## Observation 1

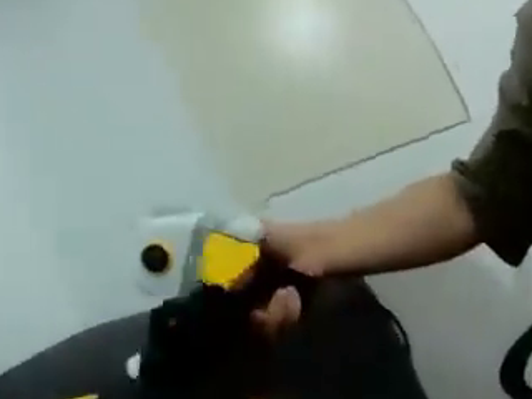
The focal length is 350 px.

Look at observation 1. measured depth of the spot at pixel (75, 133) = 0.789m
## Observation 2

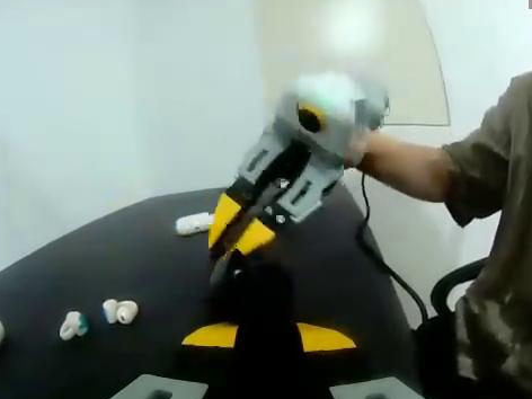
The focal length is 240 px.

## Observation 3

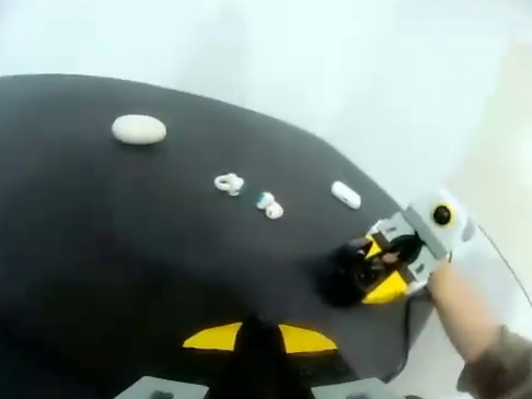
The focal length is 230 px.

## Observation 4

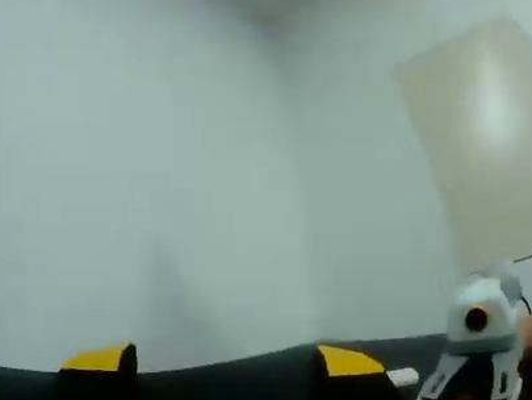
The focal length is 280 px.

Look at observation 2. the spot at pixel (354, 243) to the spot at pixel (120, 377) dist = 0.228m
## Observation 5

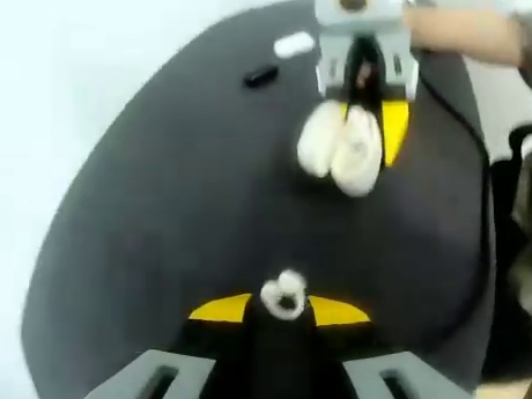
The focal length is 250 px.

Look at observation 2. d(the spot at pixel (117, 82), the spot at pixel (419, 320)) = 1.438m
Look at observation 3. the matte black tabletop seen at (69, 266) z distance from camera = 0.090m
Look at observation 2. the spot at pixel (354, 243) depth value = 0.226m
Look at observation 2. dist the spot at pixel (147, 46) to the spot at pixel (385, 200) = 0.996m
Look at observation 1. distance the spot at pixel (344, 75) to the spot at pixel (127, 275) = 0.687m
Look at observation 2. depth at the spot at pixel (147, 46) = 0.688m
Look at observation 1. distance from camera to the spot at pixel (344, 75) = 0.741m
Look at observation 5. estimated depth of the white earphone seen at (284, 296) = 0.137m
